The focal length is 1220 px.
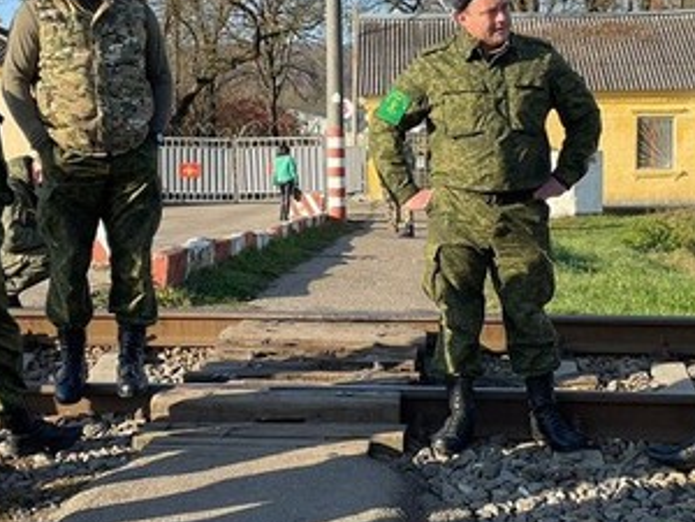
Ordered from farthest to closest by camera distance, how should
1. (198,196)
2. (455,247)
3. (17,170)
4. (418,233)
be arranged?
1. (198,196)
2. (418,233)
3. (17,170)
4. (455,247)

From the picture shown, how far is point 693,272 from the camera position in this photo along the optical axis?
12.1 m

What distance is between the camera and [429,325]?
7916 mm

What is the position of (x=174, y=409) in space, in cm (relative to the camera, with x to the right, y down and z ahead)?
(-81, 70, 576)

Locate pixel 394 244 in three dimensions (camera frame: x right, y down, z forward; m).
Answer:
(0.65, -0.21, 16.54)

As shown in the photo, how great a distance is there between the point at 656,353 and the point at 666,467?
241 cm

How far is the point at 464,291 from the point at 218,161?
105 ft

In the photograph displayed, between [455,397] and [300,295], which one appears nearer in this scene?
[455,397]

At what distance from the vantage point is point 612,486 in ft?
16.0

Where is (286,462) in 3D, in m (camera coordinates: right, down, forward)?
(-0.25, 0.82, 4.96)

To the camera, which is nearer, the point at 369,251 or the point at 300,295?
the point at 300,295

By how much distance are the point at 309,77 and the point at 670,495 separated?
164ft

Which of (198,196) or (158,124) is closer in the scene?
(158,124)

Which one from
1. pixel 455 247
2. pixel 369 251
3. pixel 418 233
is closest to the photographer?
pixel 455 247

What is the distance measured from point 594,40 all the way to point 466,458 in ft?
110

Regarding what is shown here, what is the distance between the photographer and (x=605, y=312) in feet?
29.8

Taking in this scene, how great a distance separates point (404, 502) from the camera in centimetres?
461

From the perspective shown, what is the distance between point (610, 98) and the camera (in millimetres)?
34864

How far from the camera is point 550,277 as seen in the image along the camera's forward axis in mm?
5347

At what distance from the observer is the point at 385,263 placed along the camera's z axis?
1384 centimetres

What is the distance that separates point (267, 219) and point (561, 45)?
1555cm

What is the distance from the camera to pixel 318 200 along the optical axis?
26.6m

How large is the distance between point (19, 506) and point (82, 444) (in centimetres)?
80
